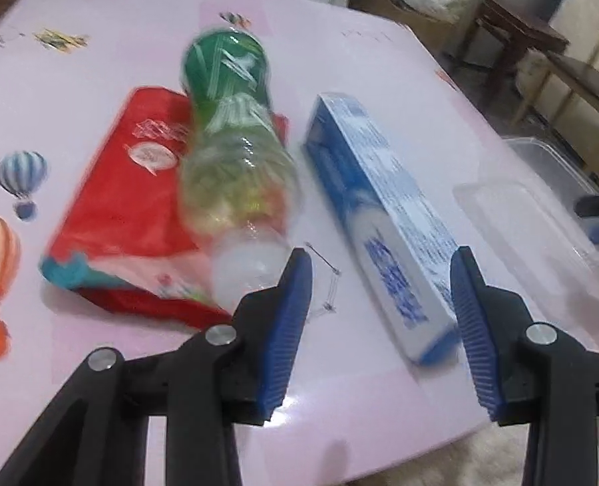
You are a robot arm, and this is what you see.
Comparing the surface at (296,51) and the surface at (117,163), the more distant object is the surface at (296,51).
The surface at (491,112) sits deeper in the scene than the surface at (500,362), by 1465 mm.
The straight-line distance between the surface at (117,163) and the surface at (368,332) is 192 mm.
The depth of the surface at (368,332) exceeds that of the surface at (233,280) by 46 mm.
